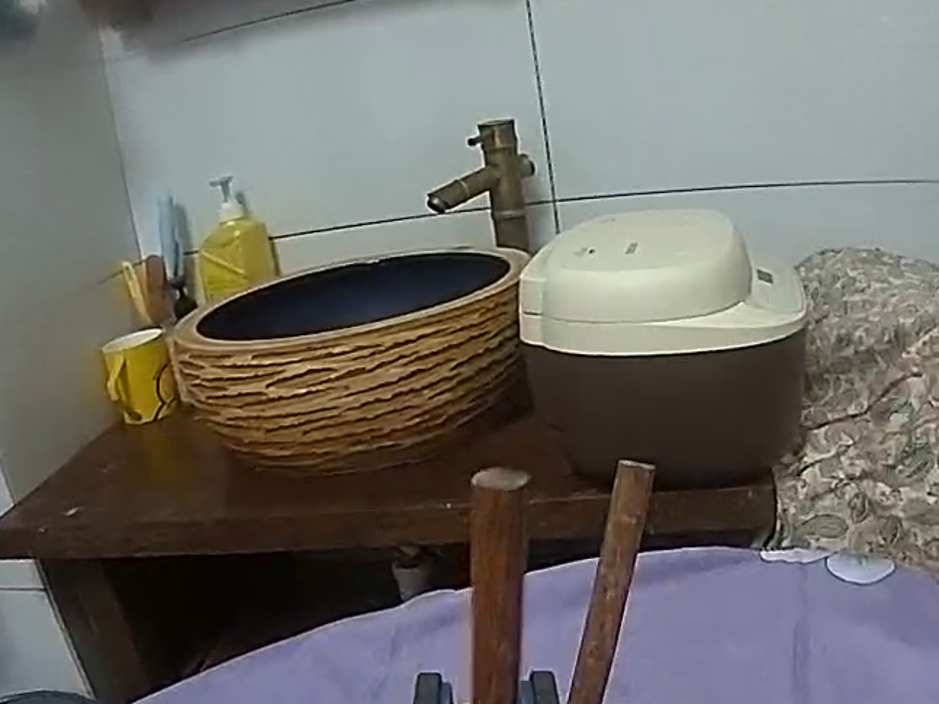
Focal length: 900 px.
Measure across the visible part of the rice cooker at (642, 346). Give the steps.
Real span ~ 21.8 cm
Edges: (524, 346), (803, 346)
Span in pixels = 803 - 524 = 279 px
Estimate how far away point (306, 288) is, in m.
1.034
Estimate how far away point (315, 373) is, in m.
0.752
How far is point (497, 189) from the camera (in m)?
0.996
